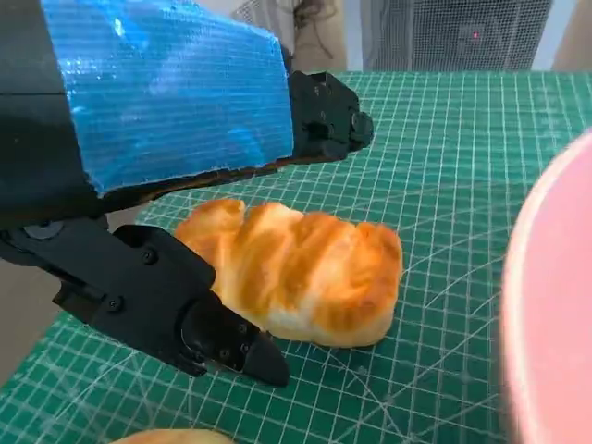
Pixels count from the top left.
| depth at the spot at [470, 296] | 17.4 centimetres |
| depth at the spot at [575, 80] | 27.2 centimetres |
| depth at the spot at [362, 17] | 104.0 centimetres |
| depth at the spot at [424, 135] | 25.9 centimetres |
